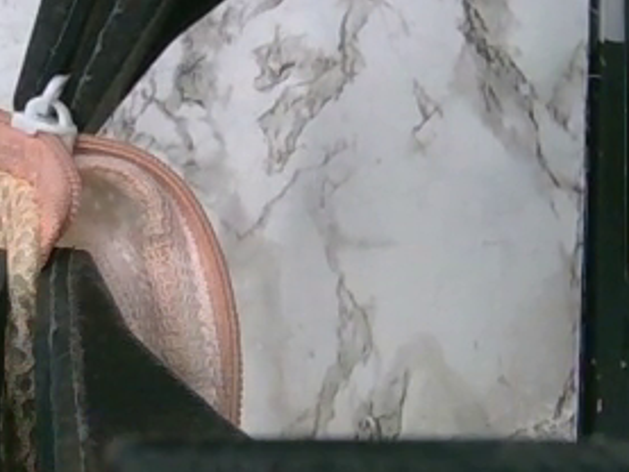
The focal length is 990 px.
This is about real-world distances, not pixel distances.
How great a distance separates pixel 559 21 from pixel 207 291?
33.3 centimetres

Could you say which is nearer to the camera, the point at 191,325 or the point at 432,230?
the point at 191,325

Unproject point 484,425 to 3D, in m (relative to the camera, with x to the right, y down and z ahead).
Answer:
(0.053, 0.062, 0.353)

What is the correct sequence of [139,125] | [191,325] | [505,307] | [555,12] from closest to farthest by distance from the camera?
[191,325], [505,307], [139,125], [555,12]

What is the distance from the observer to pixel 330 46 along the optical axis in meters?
0.429

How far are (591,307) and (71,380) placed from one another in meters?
0.310

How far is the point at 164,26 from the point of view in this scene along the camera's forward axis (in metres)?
0.163

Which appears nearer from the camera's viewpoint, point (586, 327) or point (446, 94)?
point (586, 327)

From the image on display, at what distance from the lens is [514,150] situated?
408 mm

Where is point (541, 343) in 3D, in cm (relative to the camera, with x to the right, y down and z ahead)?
(7.4, 3.6, 36.9)

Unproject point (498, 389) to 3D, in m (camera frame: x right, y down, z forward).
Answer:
(0.059, 0.051, 0.360)

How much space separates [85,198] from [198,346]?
0.094 ft

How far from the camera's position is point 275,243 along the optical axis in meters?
0.380

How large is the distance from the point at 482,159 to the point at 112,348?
0.317 metres

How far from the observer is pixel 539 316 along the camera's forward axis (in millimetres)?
374

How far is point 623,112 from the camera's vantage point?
0.418 meters

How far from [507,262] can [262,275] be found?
8.8cm

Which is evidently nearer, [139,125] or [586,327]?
[586,327]

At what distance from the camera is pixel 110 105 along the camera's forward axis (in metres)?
0.157

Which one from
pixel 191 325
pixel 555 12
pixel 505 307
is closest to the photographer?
pixel 191 325

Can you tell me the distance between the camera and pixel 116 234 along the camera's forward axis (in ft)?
0.485

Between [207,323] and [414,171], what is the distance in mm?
264

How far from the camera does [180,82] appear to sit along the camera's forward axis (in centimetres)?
41.4
